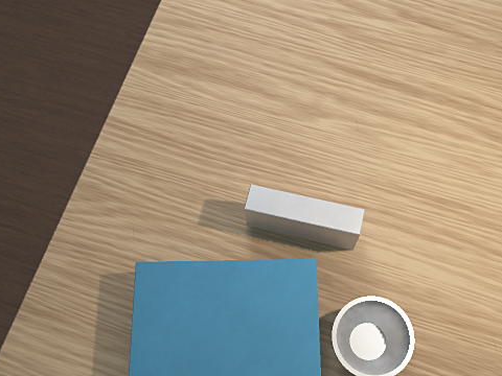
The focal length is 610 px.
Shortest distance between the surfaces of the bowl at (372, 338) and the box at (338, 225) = 2.5 inches
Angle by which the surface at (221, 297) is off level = 0°
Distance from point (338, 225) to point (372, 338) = 5.4 inches
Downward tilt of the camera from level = 70°
